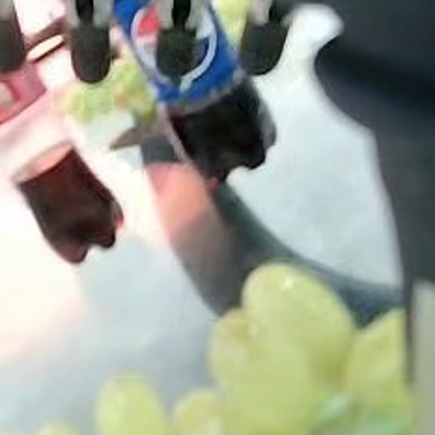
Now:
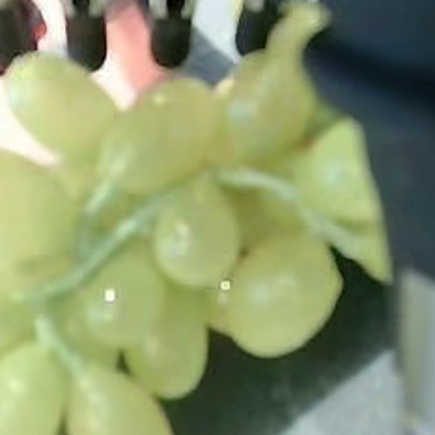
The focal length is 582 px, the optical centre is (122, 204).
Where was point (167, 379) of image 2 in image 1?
out of view
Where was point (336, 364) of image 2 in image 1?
out of view
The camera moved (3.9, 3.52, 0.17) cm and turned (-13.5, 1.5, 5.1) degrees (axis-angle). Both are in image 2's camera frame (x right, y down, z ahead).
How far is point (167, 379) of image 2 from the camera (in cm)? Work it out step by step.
In image 1: out of view, so can't triangulate
Depth ≈ 14.9 cm
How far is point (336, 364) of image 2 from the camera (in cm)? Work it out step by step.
In image 1: out of view, so can't triangulate
Depth ≈ 13.3 cm
